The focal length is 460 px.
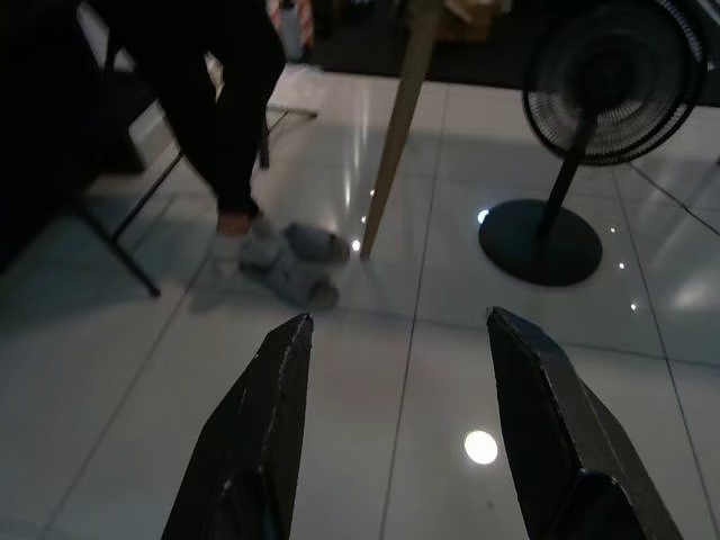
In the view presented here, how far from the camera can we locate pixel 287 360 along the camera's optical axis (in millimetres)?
88

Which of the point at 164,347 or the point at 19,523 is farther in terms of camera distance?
the point at 164,347

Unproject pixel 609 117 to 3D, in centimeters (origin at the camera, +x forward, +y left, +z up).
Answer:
(90.6, -49.6, 31.2)

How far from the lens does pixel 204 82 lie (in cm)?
89.4

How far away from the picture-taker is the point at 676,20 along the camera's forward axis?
0.804 meters

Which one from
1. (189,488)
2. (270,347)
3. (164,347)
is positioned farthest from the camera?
(164,347)

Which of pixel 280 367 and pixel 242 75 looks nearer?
pixel 280 367

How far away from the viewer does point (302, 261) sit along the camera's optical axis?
1.154 metres

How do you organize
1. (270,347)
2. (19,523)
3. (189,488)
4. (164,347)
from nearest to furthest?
1. (189,488)
2. (270,347)
3. (19,523)
4. (164,347)

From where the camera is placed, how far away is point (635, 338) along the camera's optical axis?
1.016 meters

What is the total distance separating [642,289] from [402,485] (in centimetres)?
75.7

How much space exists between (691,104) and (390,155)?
57.2 cm

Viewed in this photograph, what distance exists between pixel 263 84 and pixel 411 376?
2.166ft

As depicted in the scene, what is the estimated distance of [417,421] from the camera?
884 millimetres

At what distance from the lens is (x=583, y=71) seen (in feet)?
2.883

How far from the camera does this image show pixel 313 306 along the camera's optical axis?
1068 mm

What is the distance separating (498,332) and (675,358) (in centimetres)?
111.2

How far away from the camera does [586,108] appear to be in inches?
35.81

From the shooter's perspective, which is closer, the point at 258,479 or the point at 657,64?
the point at 258,479

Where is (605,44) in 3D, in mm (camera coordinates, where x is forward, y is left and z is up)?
(846, -458, 428)

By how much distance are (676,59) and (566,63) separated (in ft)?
0.617

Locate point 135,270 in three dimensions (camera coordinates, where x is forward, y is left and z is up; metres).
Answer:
(1.022, 0.501, 0.007)

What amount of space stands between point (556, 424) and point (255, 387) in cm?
4.9
